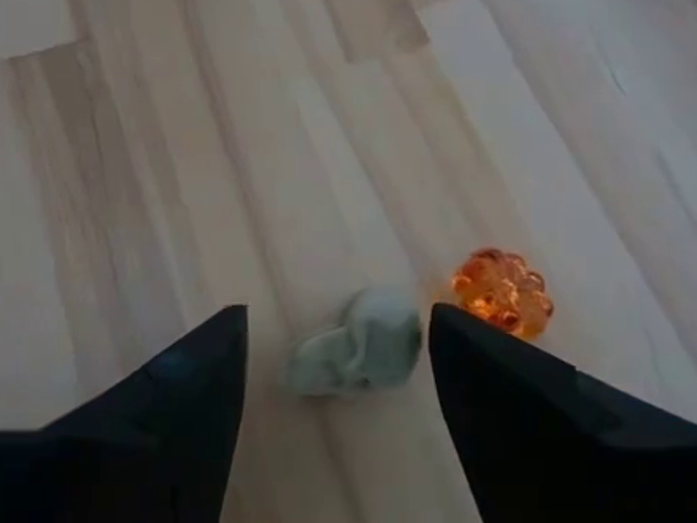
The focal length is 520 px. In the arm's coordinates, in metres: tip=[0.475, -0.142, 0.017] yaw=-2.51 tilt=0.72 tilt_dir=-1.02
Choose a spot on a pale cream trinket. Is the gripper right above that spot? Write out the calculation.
Pale cream trinket: at (354, 345)
Spot straight below the gripper: (325, 337)
Offset right in the image ≈ 0.006 m
Offset up in the image ≈ -0.002 m
Image right, in the arm's axes = (cos(yaw), sin(yaw)) = (cos(-2.51), sin(-2.51)) = (-0.807, -0.590)
Image up, in the arm's axes = (-sin(yaw), cos(yaw)) = (0.590, -0.807)
Move = offset right × image right + offset up × image up = 0.006 × (-0.807, -0.590) + (-0.002) × (0.590, -0.807) = (-0.006, -0.002) m
Target = tip + move = (0.475, -0.142) + (-0.006, -0.002) = (0.469, -0.144) m
Distance to move = √((-0.006)² + (-0.002)²) = 0.006 m
Lined up (within 0.02 m)? 0.006 < 0.02, so yes
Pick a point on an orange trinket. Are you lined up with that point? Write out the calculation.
Orange trinket: at (505, 291)
Spot straight below the gripper: (325, 337)
Offset right in the image ≈ 0.041 m
Offset up in the image ≈ 0.010 m
Image right, in the arm's axes = (cos(yaw), sin(yaw)) = (cos(-2.51), sin(-2.51)) = (-0.807, -0.590)
Image up, in the arm's axes = (-sin(yaw), cos(yaw)) = (0.590, -0.807)
Move = offset right × image right + offset up × image up = 0.041 × (-0.807, -0.590) + 0.010 × (0.590, -0.807) = (-0.027, -0.032) m
Target = tip + move = (0.475, -0.142) + (-0.027, -0.032) = (0.448, -0.174) m
Distance to move = √((-0.027)² + (-0.032)²) = 0.042 m
Lined up (within 0.02 m)? 0.042 ≥ 0.02, so no
